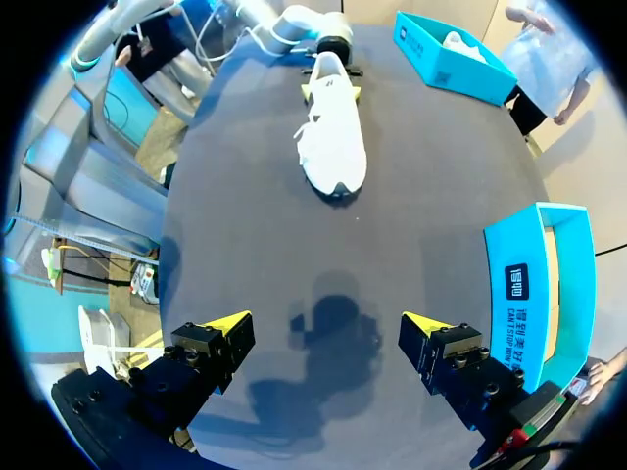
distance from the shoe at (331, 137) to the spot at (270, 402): 17 inches
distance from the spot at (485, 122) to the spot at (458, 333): 23 inches
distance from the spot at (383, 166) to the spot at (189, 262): 16 inches
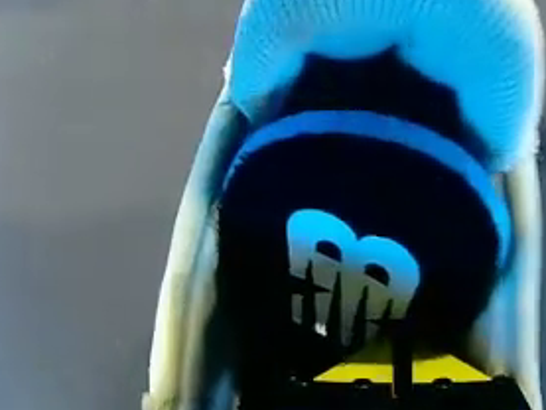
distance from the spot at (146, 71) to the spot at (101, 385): 5 inches
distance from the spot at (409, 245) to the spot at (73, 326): 6 inches
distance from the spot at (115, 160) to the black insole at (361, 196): 5 inches
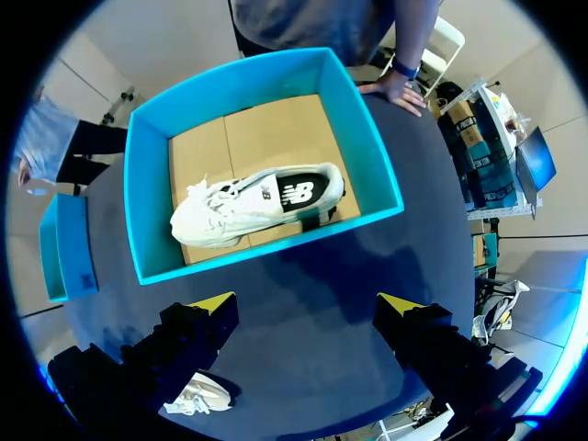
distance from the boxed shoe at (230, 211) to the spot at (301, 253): 6 inches
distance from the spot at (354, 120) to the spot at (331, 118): 4 inches
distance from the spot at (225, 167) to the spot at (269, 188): 6 inches
